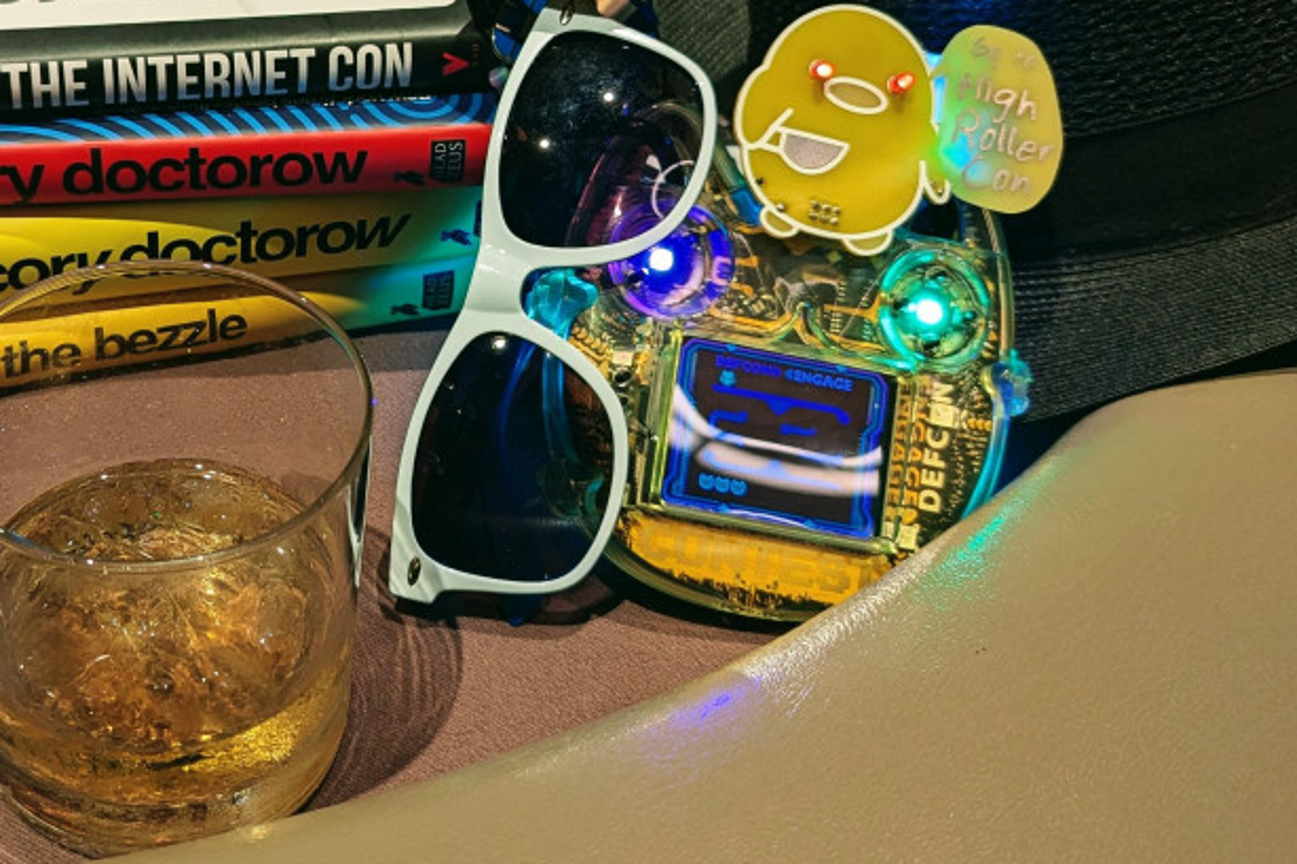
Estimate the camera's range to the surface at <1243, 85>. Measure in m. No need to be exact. Its depth is about 0.47 meters.
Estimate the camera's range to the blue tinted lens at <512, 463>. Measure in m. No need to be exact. Its depth is about 0.45 meters.
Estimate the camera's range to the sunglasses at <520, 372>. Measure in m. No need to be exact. Its depth is about 0.45 meters.
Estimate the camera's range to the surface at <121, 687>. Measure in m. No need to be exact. Its depth is about 0.41 meters.
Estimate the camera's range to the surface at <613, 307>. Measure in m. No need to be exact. Its depth is about 0.46 meters.
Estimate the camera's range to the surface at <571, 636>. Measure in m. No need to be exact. Its depth is about 0.46 meters.
